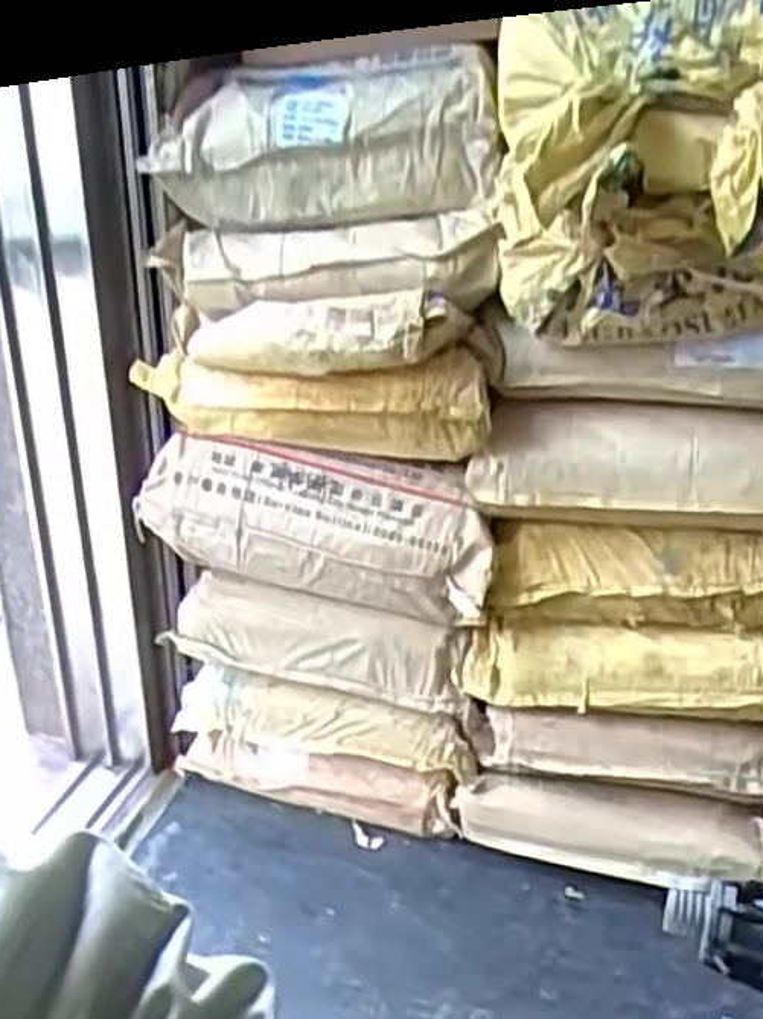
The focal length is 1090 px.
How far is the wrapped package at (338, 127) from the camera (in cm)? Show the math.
Edges: (136, 167), (498, 127)
Actual size ≈ 40.0 cm
Size in pixels = √((498 − 136)² + (167 − 127)²) = 364 px
Depth = focal length × actual size / size in pixels = 1090 × 40.0 / 364 = 119.8 cm
